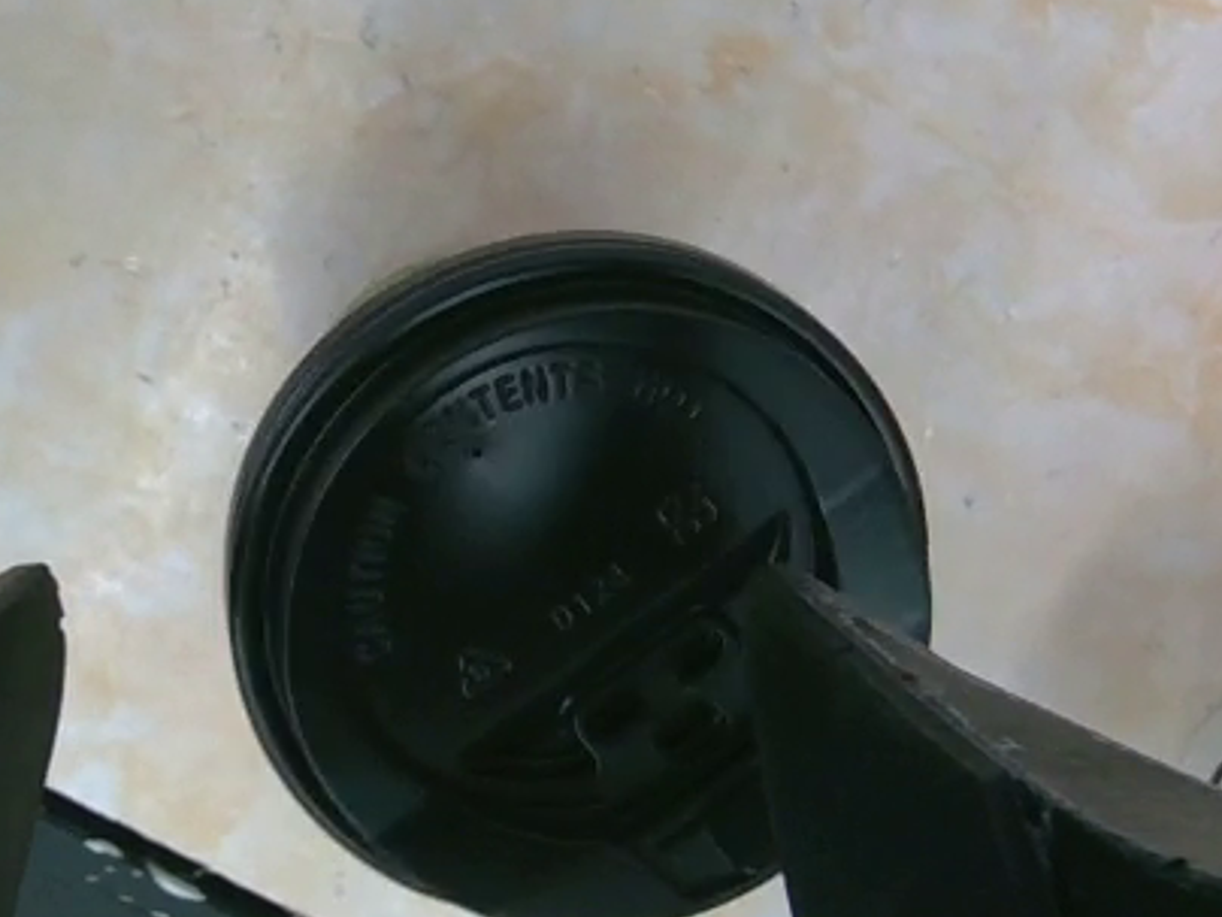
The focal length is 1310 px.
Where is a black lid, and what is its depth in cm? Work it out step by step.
Position in the image: (573, 431)
Edge pixels: (376, 867), (753, 278)
Size in the image = √((753 - 376)² + (867 - 278)²) = 699 px
Real size ≈ 8.4 cm
Depth = focal length · real size / size in the image = 1310 · 8.4 / 699 = 15.7 cm
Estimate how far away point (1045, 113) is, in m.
0.262
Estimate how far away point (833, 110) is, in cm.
26.2
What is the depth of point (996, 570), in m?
0.281
